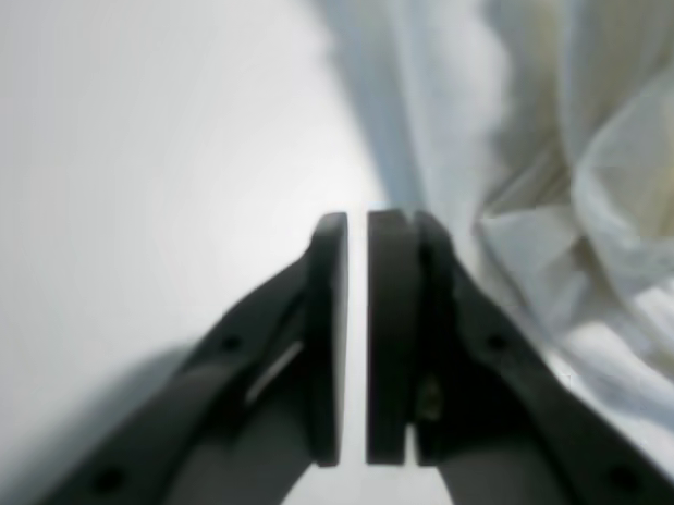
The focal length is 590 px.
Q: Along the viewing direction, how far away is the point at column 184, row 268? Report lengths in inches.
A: It's roughly 5.7 in from the lens.
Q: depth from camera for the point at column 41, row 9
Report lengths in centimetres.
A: 14.8 cm, roughly.
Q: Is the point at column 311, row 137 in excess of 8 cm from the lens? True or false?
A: True.
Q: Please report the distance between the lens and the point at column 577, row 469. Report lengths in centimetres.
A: 6.0 cm.
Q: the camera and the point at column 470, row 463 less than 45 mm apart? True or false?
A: False.
